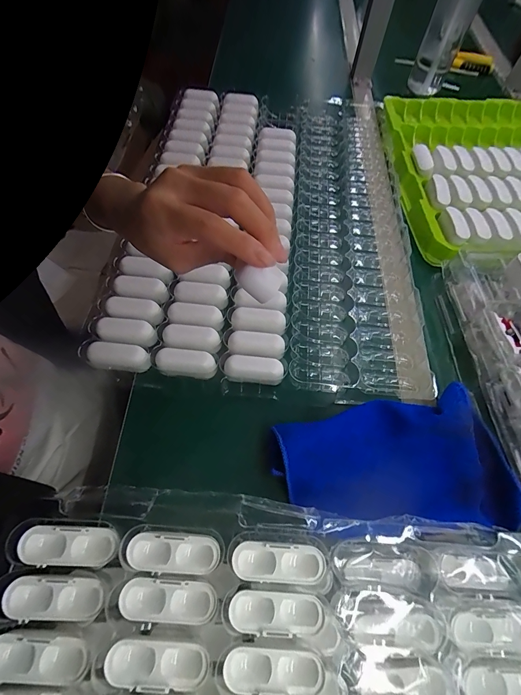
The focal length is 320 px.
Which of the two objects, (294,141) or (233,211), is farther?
(294,141)

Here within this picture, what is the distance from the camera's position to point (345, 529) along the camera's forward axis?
9.94 inches

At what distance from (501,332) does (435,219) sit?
0.212 m

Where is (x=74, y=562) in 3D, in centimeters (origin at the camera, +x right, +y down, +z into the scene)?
(-13.2, 15.2, 22.8)

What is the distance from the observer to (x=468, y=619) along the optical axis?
24.9 cm

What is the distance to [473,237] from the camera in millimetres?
449

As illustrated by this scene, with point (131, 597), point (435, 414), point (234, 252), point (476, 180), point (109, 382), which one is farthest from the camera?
point (476, 180)

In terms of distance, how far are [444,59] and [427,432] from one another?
91.4 centimetres

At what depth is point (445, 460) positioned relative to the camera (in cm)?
30.2

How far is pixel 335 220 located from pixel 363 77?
0.480 meters

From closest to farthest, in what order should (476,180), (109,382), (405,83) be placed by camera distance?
(109,382), (476,180), (405,83)

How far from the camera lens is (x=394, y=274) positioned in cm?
44.1

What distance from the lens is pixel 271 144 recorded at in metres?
0.540

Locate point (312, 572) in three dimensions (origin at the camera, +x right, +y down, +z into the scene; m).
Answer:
(0.038, 0.164, 0.234)

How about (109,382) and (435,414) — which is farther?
(109,382)

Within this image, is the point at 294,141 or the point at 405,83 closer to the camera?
the point at 294,141

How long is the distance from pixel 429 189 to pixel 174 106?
461 mm

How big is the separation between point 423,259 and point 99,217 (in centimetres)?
43.6

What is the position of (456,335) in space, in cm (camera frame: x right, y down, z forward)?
(24.5, -1.5, 40.1)

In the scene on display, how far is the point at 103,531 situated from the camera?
237 mm

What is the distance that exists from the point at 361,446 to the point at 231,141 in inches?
20.15

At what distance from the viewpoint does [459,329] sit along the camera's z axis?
39.6 cm

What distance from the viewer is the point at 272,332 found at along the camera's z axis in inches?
14.52
